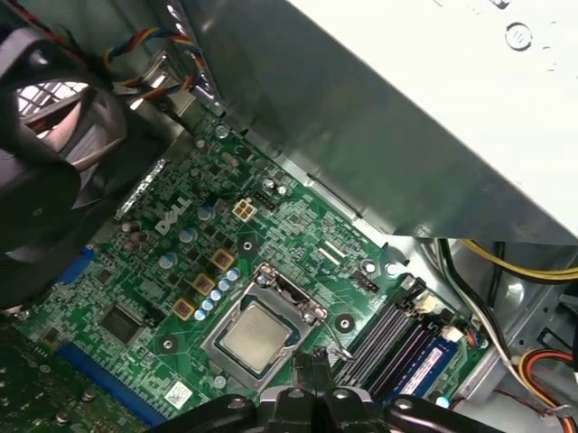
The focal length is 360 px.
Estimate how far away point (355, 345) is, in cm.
21.7
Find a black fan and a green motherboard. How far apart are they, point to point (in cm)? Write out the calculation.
Black fan: pixel (65, 180), depth ≈ 11.8 cm
Green motherboard: pixel (219, 212), depth ≈ 21.6 cm
Difference in the image plane ≈ 3.4 cm
Depth difference = 21.6 − 11.8 = 9.8 cm
Distance = √(difference in the image plane² + depth difference²) = √(3.4² + 9.8²) = 10.4 cm
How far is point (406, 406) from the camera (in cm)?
10.2
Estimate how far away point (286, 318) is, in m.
0.213
